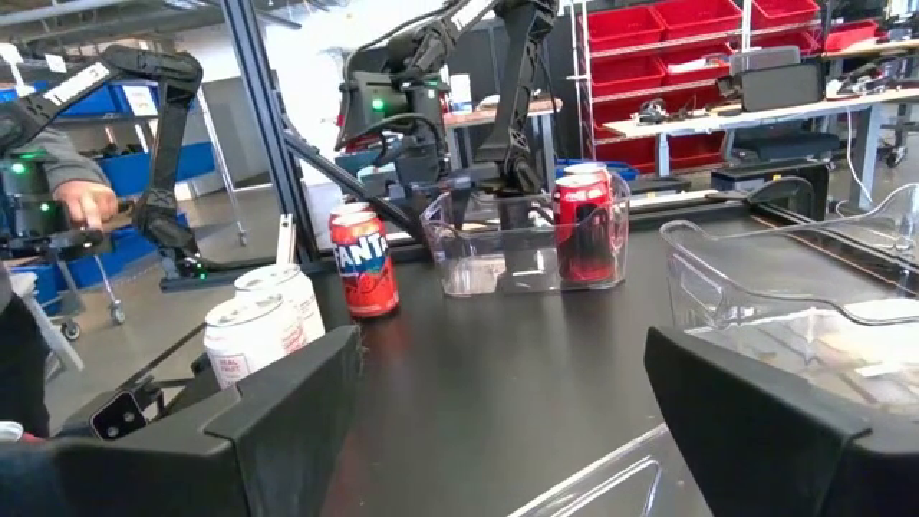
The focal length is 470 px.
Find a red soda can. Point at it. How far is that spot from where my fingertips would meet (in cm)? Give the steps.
Where the fingertips would meet: pixel (507, 341), depth: about 10.9 cm
Red soda can: pixel (582, 196), depth: about 53.2 cm
Ahead = object depth - fingertip depth = 53.2 - 10.9 = 42.3 cm
Right of the fingertips: about 12.6 cm
Down from the fingertips: about -9.4 cm
Straight-line distance = sqrt(ahead^2 + right^2 + down^2) = sqrt(42.3^2 + 12.6^2 + (-9.4)^2) = 45.1 cm
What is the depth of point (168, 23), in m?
3.89
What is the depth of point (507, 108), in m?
0.71
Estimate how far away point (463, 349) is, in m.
0.47
